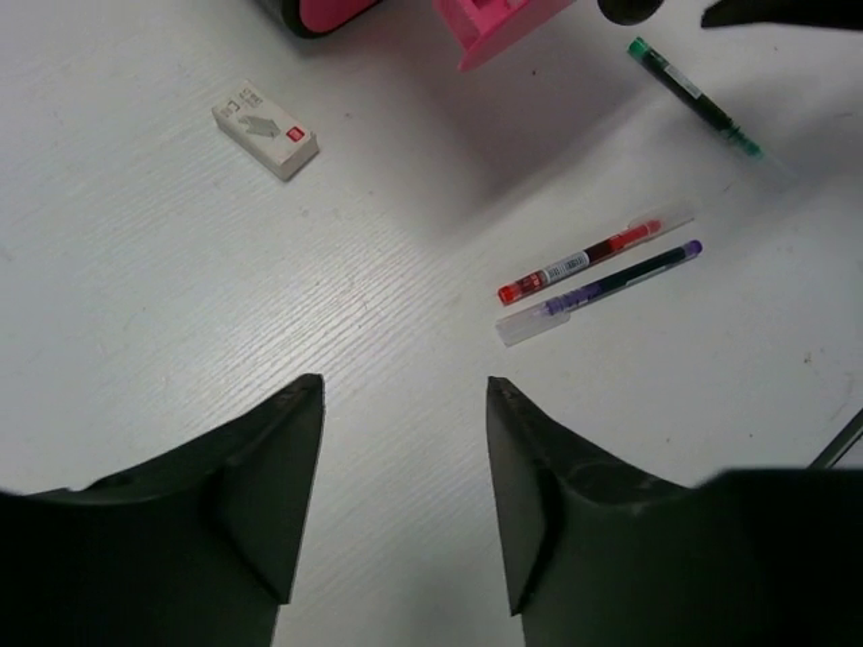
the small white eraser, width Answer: 3.1 cm.
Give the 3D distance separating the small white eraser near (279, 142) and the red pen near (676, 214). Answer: 24.9 cm.
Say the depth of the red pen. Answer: 33.7 cm.
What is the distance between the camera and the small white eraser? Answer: 30.2 cm.
